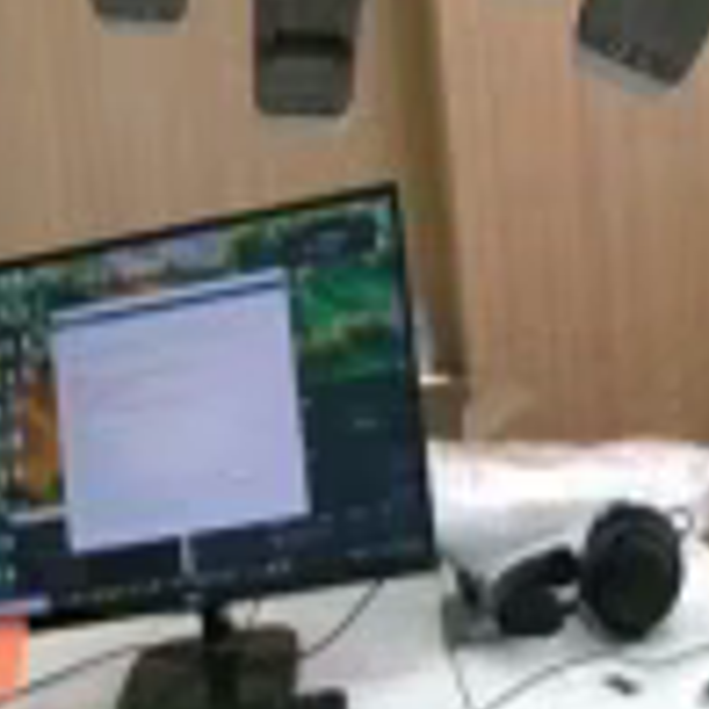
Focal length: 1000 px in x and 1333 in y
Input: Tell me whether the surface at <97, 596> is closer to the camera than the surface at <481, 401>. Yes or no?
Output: yes
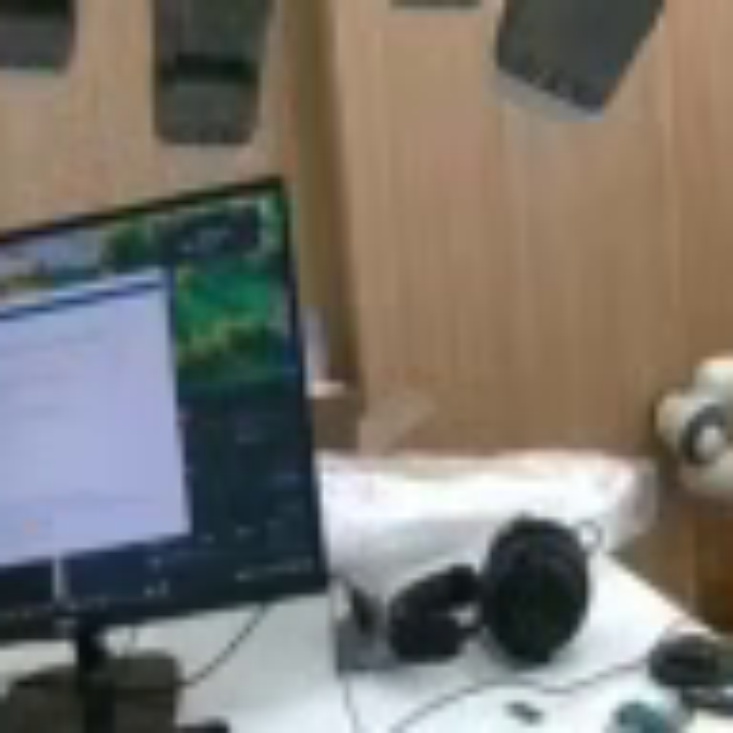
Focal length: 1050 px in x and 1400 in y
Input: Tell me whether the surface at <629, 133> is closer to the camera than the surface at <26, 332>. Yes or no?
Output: no
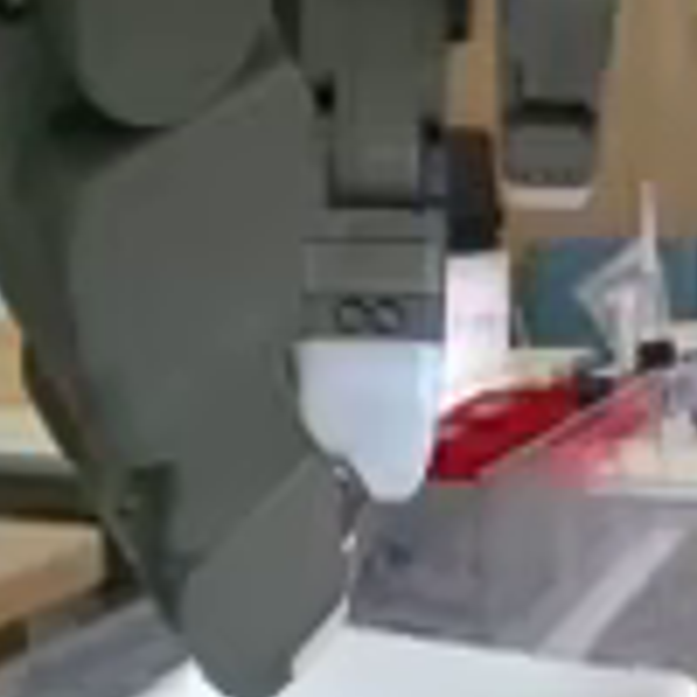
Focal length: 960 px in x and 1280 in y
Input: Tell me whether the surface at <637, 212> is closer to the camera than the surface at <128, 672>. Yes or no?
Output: no
